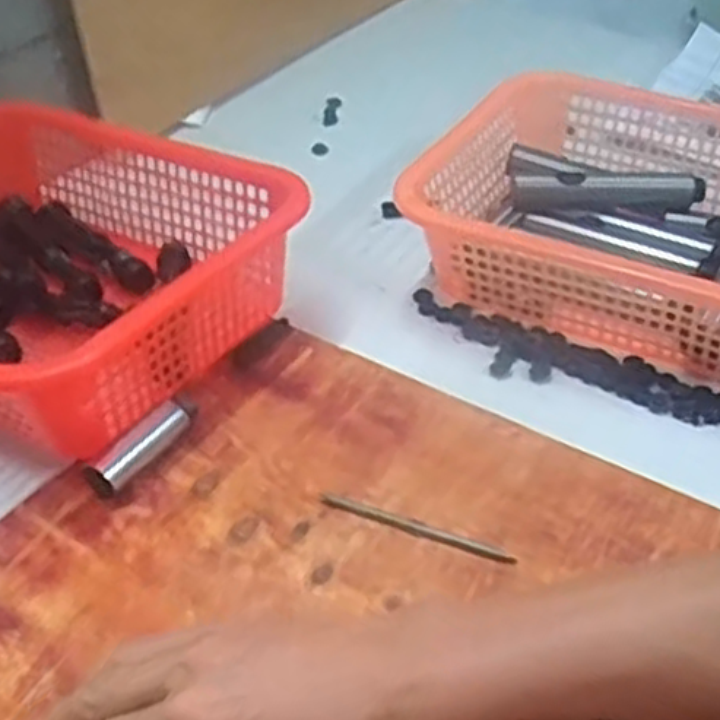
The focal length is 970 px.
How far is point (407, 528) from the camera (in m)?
0.539
